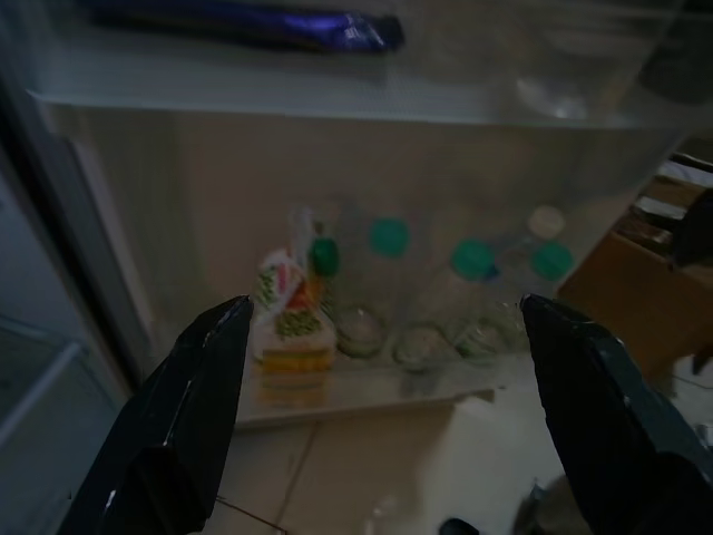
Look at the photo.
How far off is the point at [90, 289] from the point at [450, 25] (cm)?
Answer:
Somewhere around 38.6 cm.
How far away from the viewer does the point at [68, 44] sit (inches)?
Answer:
Around 8.2 in.
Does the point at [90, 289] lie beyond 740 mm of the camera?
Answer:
no
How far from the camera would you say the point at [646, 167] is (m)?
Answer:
It's 0.316 m away.
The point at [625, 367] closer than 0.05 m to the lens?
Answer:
no
